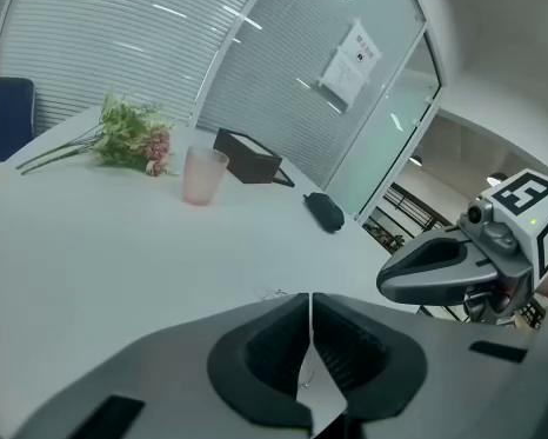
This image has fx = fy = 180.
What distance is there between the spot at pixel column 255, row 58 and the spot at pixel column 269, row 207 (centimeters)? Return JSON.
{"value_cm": 76.5}

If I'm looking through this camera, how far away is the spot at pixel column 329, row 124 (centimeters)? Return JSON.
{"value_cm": 107.6}

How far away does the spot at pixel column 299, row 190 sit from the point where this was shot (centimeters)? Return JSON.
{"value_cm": 67.7}

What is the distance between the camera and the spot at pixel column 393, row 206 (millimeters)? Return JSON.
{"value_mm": 2310}

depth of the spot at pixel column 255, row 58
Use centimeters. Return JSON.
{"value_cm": 66.8}

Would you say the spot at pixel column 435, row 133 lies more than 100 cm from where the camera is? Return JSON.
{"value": true}

